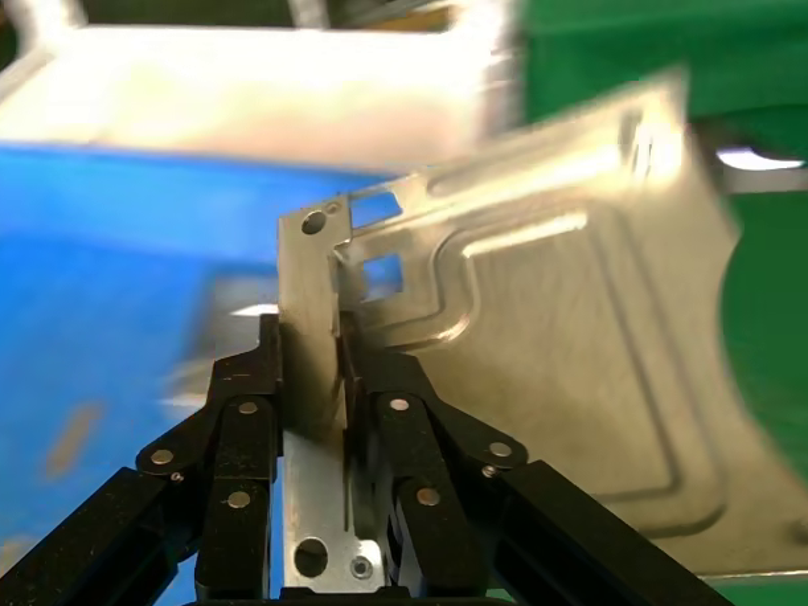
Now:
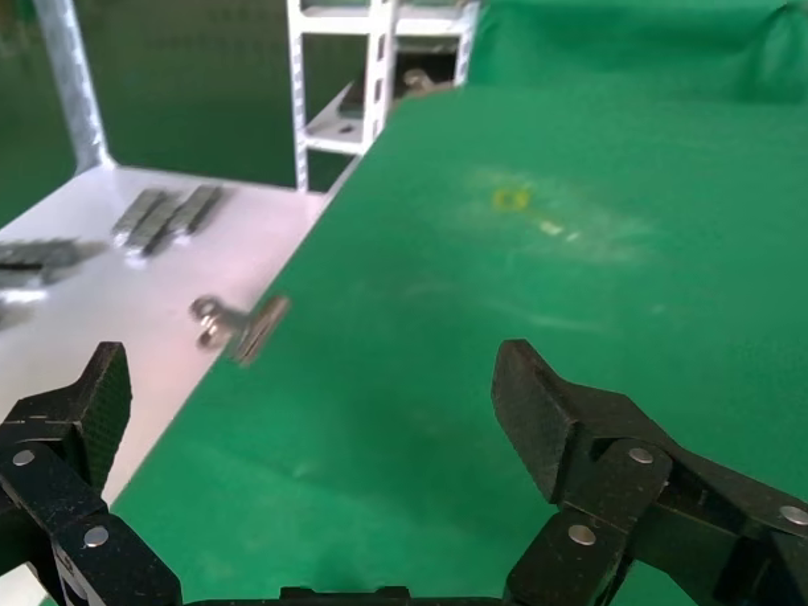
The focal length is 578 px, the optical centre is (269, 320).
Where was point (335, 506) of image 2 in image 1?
out of view
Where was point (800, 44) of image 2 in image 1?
out of view
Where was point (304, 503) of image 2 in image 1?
out of view
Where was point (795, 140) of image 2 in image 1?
out of view
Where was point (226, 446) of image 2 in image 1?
out of view
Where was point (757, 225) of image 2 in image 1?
out of view
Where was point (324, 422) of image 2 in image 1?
out of view
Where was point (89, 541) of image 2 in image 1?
on the gripper
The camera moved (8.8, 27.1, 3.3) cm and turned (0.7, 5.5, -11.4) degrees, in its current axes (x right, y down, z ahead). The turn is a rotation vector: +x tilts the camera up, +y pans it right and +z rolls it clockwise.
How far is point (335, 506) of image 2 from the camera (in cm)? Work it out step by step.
Same point in image 1: out of view, so can't triangulate
Depth ≈ 29.7 cm
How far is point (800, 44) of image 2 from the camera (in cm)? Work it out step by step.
Same point in image 1: out of view, so can't triangulate
Depth ≈ 95.2 cm
